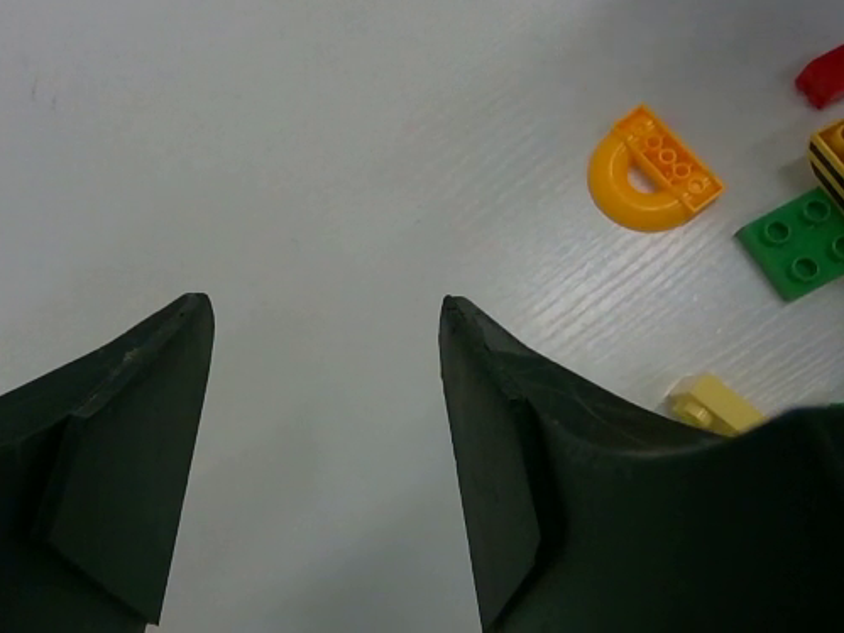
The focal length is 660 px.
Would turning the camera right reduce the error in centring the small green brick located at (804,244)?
yes

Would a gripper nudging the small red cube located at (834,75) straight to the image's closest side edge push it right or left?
right

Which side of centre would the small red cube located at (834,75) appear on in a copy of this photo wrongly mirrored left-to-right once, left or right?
left

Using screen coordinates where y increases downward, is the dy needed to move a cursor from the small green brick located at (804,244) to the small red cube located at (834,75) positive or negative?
negative

